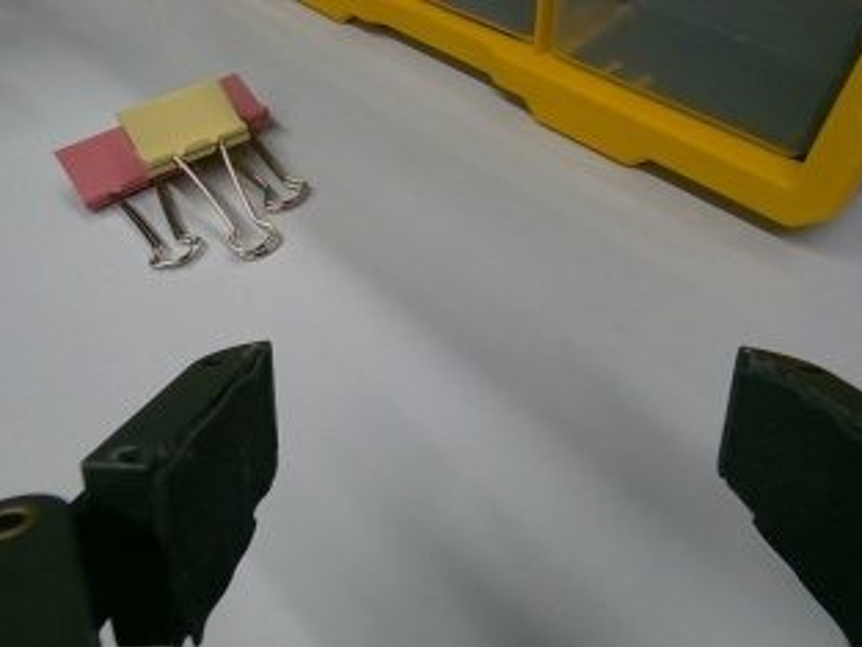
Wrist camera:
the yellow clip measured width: 1 inch
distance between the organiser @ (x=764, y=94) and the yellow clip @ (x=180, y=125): 9 inches
